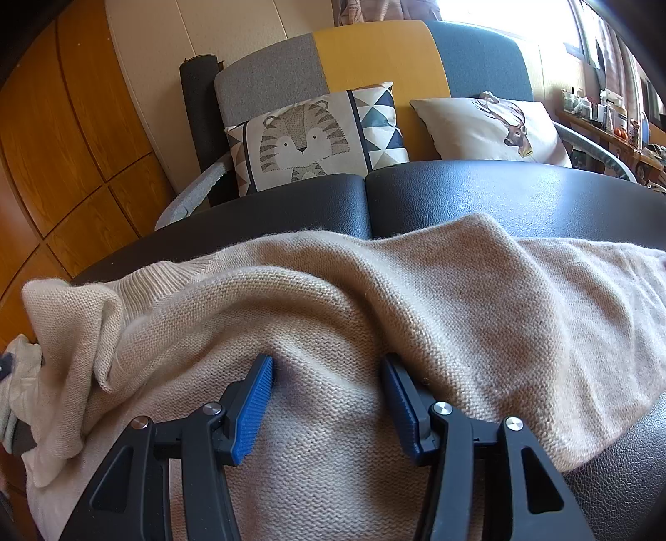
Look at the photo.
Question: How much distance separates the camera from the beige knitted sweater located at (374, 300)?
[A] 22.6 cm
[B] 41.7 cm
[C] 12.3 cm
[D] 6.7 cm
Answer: [C] 12.3 cm

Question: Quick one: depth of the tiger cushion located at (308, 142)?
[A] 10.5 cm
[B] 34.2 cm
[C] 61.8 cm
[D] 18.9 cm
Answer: [C] 61.8 cm

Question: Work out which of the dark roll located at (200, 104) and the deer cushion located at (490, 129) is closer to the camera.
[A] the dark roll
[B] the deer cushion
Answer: [B] the deer cushion

